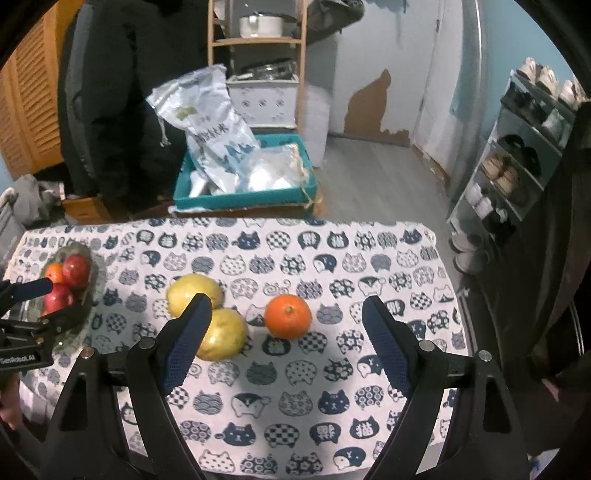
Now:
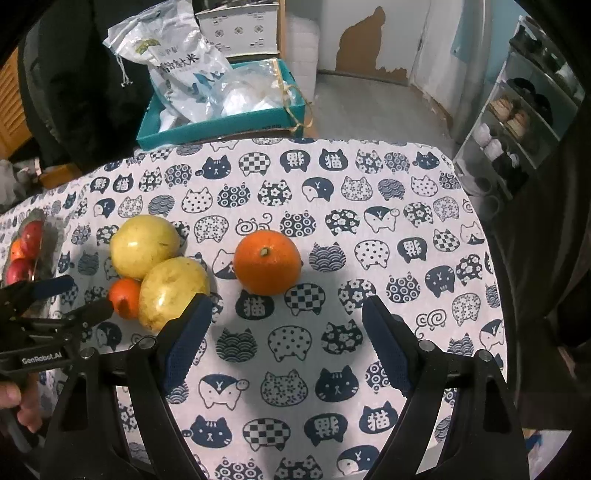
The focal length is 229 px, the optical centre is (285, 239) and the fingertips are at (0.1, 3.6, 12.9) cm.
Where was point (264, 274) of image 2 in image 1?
[287, 324]
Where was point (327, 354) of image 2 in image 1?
[327, 381]
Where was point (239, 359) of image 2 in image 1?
[264, 383]
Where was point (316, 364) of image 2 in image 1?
[319, 387]
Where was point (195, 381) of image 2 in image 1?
[229, 398]
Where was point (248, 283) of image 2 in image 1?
[275, 331]
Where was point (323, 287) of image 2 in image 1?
[326, 335]
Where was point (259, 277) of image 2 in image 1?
[283, 326]
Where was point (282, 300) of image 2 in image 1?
[296, 342]
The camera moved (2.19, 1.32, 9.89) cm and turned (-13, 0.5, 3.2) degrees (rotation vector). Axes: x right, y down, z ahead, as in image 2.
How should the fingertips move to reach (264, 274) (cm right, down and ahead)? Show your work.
In image 1: (287, 324)
Lens distortion: small
Corrected for the turn = (287, 324) rotated by (13, -0.5, -3.2) degrees = (288, 268)
Disparity in x = 288 - 264 = 24 px
Pixels from centre = 288 - 285 = 3 px
Depth = (focal length * move right - pixels from centre * move ahead) / disparity = (229 * 2.19 - 3 * 9.89) / 24 = (501.51 - 29.67) / 24 = 471.84 / 24 = 19.7 cm
Right of the camera = (x - centre x) * depth / focal length = (264 - 285) * 19.7 / 229 = -1.8 cm
Down from the camera = (y - centre y) * depth / focal length = (274 - 239) * 19.7 / 229 = 3.0 cm
From the fingertips = (right, down, depth) - fingertips = (-1.8, 3.0, 19.7) - (0.1, 3.6, 12.9) = (-1.9, -0.6, 6.8) cm
Is that point where the fingertips would close? no
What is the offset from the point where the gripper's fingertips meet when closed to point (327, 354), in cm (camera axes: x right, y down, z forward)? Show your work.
In image 1: (327, 381)
Lens distortion: too large to triangulate
Depth ≈ 19.6 cm
Right of the camera ≈ 4.0 cm
Down from the camera ≈ 11.0 cm
From the fingertips = (right, down, depth) - fingertips = (4.0, 11.0, 19.6) - (0.1, 3.6, 12.9) = (3.9, 7.4, 6.7) cm
Is that point where the fingertips would close? no
